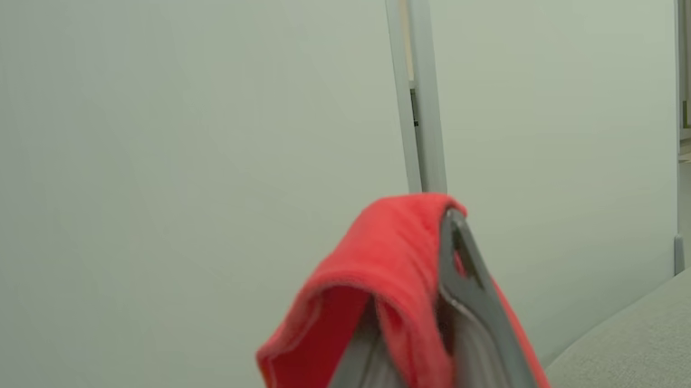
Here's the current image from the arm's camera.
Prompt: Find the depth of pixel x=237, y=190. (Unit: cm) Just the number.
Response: 58.9

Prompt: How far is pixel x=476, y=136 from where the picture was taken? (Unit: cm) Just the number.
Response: 76.6

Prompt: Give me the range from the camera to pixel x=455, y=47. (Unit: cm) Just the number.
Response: 72.7

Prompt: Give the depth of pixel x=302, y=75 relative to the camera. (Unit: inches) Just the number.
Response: 24.3

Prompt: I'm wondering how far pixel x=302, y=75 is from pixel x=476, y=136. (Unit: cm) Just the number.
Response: 32.9

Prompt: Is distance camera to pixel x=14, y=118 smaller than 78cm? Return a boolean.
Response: True

